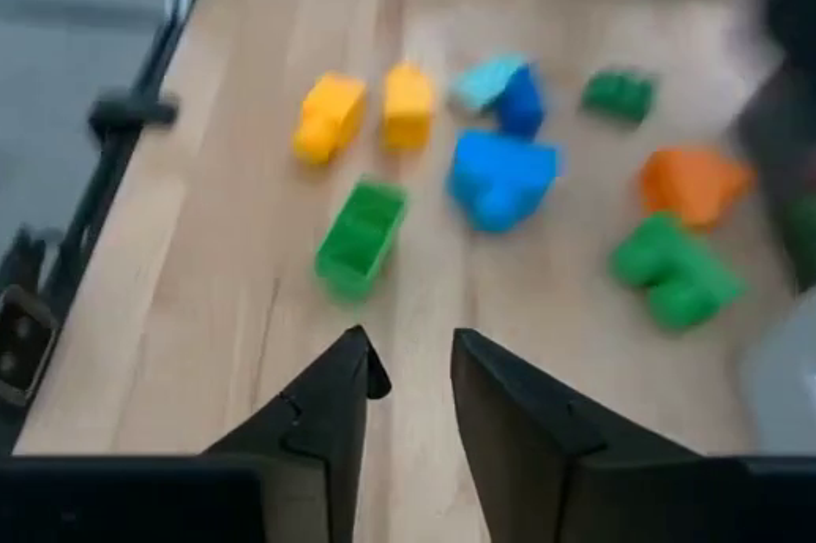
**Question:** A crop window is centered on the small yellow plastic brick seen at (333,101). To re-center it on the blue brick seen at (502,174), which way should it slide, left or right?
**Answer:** Right

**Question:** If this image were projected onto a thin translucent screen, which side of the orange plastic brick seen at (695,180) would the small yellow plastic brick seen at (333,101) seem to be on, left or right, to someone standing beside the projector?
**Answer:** Left

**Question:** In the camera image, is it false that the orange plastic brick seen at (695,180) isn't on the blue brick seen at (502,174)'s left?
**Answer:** No

